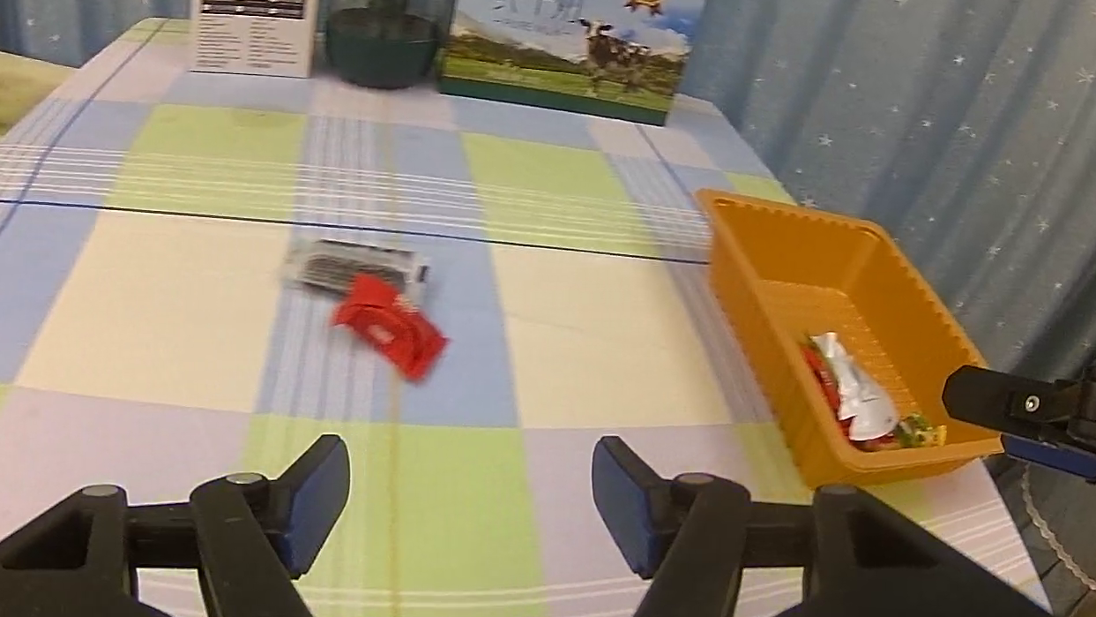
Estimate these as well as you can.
**Question:** Tell me if the red snack packet at (390, 328) would slide into a 7 cm opening without touching the sides.
(A) Yes
(B) No
**Answer:** (A)

**Question:** camera to the checked tablecloth at (138, 304) distance pls
(A) 17.5 cm
(B) 79.3 cm
(C) 37.3 cm
(D) 8.2 cm
**Answer:** (C)

**Question:** Longest side of the red snack packet at (390, 328) — how long?
(A) 6.9 cm
(B) 10.4 cm
(C) 4.6 cm
(D) 3.0 cm
**Answer:** (A)

